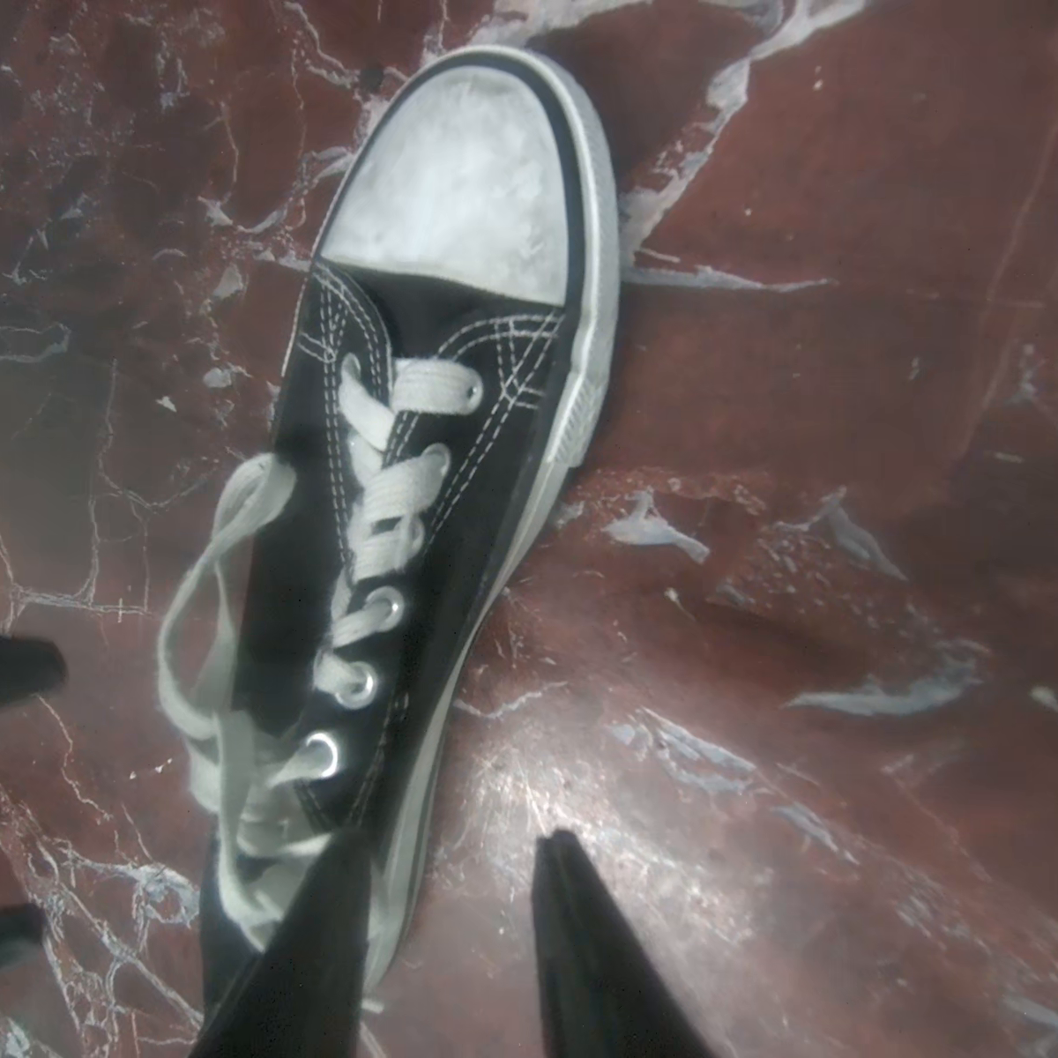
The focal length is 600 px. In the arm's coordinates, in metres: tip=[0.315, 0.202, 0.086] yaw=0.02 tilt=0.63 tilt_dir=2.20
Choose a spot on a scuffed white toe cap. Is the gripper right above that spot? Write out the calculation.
Scuffed white toe cap: pixel (453, 207)
Going straight down, the gripper lands at: (557, 728)
Offset right in the picture ~ -0.013 m
Offset up in the picture ~ 0.117 m
Picture right, in the arm's axes = (cos(yaw), sin(yaw)) = (cos(0.02), sin(0.02)) = (1.000, 0.020)
Picture up, in the arm's axes = (-sin(yaw), cos(yaw)) = (-0.020, 1.000)
Move = offset right * picture right + offset up * picture up = -0.013 * (1.000, 0.020) + 0.117 * (-0.020, 1.000) = (-0.015, 0.117) m
New position = tip + move = (0.315, 0.202) + (-0.015, 0.117) = (0.300, 0.319) m
Distance to move = sqrt((-0.015)**2 + 0.117**2) = 0.118 m
Lined up (within 0.02 m)? 0.118 >= 0.02, so no
